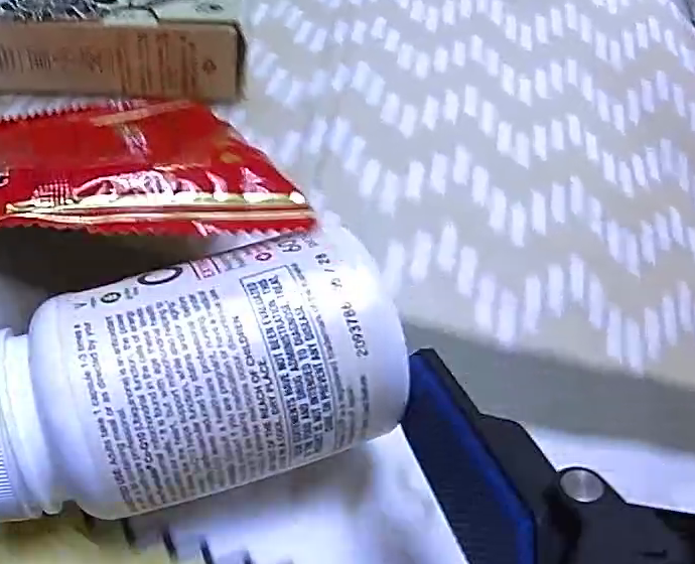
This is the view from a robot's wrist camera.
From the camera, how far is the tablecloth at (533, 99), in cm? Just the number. 21.7
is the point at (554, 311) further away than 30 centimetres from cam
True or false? False
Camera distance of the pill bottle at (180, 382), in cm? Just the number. 9.7
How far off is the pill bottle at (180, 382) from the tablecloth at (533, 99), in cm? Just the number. 17.5
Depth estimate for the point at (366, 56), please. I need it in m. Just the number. 0.220
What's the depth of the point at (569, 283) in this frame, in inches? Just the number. 6.8
